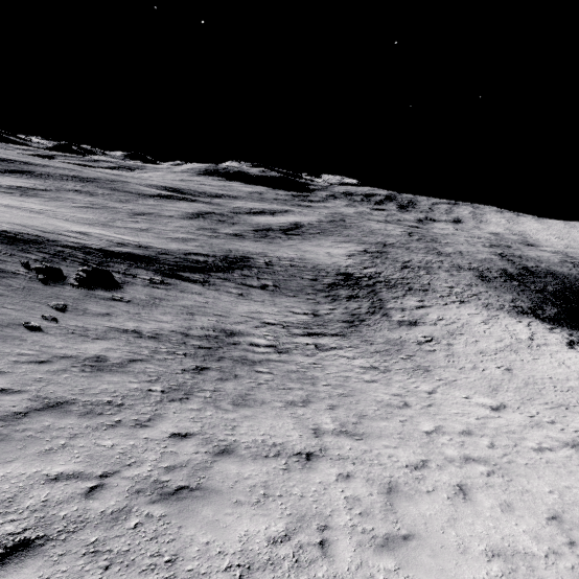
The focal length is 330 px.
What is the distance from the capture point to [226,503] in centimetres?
625

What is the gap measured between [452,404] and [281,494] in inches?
430

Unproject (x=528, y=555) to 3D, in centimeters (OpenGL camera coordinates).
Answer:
(489, -544, -643)

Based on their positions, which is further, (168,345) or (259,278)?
(259,278)

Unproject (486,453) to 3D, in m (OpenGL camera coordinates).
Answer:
(6.59, -5.47, -10.70)

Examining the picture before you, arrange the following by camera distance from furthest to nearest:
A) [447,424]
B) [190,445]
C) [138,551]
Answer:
1. [447,424]
2. [190,445]
3. [138,551]

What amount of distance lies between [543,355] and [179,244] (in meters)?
36.7

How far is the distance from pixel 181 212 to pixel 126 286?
4740 cm

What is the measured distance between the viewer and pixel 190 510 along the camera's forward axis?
19.3ft

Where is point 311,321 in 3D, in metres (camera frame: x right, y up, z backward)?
(1.76, -2.47, -25.48)

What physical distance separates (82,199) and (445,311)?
202ft

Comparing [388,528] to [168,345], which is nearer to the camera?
[388,528]

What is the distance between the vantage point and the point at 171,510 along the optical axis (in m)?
5.77

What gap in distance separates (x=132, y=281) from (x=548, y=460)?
75.9ft

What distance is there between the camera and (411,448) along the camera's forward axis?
10183 millimetres

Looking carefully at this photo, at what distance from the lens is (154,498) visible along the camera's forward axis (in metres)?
5.96

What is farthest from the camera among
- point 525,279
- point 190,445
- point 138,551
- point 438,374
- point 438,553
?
point 525,279

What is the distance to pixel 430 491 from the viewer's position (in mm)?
8050

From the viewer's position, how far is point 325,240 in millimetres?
63790

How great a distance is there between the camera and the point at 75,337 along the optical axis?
12.5m

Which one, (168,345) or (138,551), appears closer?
(138,551)

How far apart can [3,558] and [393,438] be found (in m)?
9.65

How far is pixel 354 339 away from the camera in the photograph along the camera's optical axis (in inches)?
917
